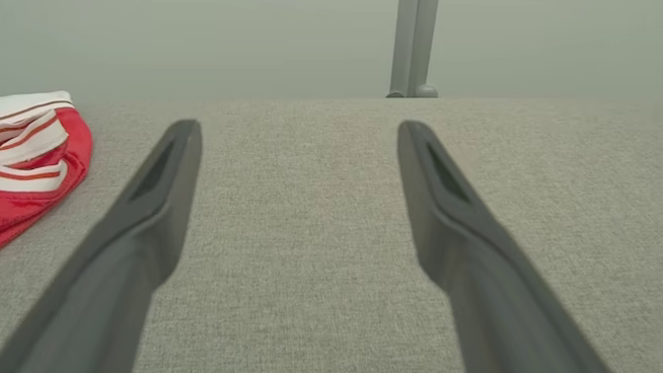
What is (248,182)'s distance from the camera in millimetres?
369

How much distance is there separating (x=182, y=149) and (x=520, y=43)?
0.872 metres

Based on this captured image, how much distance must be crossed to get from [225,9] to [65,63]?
0.918 feet

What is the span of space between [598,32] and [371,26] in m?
0.397

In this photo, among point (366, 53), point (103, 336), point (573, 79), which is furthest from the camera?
point (573, 79)

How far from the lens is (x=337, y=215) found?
1.122 ft

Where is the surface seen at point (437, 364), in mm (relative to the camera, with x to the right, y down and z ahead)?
(51, 85, 262)

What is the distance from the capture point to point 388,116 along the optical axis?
48.6 centimetres

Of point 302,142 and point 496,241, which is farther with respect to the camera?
point 302,142

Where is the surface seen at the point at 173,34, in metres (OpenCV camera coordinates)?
(-0.252, -0.242, 0.754)

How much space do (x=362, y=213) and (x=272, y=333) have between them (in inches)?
4.31

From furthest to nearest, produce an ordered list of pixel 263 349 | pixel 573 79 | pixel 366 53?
pixel 573 79
pixel 366 53
pixel 263 349

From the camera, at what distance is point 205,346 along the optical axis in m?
0.259

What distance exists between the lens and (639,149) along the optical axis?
0.442 metres

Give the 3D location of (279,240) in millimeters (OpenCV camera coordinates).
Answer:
(-33, 33, 319)

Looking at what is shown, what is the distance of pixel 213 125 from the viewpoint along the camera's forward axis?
0.447 metres

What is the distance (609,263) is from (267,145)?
25.3cm

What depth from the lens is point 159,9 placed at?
2.389ft

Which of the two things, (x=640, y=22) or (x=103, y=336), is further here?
(x=640, y=22)

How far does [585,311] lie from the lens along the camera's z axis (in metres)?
0.292

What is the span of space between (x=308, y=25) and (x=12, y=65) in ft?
1.608

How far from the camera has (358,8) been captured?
77.2 cm
